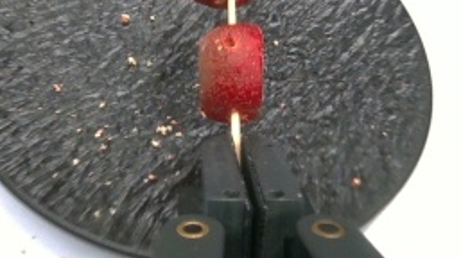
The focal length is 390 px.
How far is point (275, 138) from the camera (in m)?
0.162
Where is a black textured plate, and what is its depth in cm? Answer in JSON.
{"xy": [86, 129], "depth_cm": 15.0}
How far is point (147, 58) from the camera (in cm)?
17.6
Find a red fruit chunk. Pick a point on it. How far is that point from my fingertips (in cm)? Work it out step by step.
Where the fingertips would meet: pixel (230, 171), depth ≈ 11.4 cm
Red fruit chunk: pixel (230, 60), depth ≈ 9.8 cm
Forward = object depth - fingertip depth = 9.8 - 11.4 = -1.6 cm
Right of the fingertips ≈ -0.1 cm
Down from the fingertips ≈ -2.9 cm
Distance = √(forward² + right² + down²) = √((-1.6)² + (-0.1)² + (-2.9)²) = 3.3 cm
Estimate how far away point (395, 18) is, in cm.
19.1
